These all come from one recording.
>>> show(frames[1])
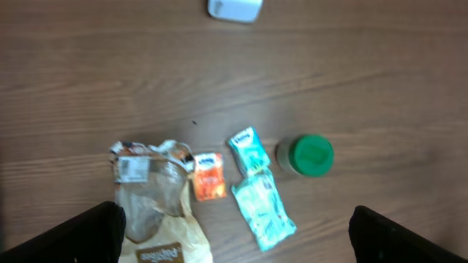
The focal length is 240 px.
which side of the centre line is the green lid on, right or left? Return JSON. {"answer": "right"}
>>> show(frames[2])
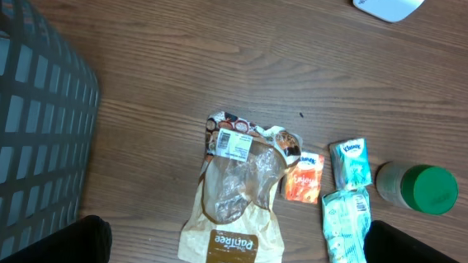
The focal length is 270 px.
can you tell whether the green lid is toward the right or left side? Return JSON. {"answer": "right"}
